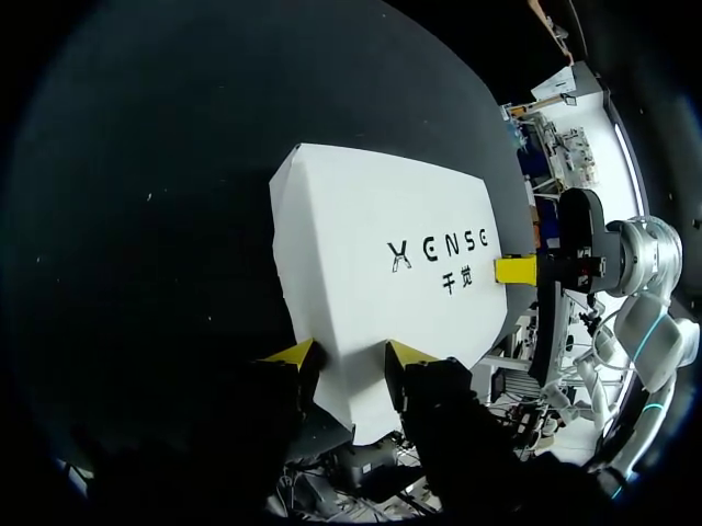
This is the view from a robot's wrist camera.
**Question:** The point at (x=176, y=329) is how far from the camera? Use millimeters. A rough figure will do.
**Answer:** 89 mm.

**Question:** Estimate depth: the point at (x=488, y=223). Use millimeters. A rough figure will do.
**Answer:** Roughly 194 mm.

**Question:** Judging from the image, how far is the point at (x=521, y=116) from the point at (x=206, y=132)? Use millimeters. A rough figure will do.
**Answer:** About 4935 mm.

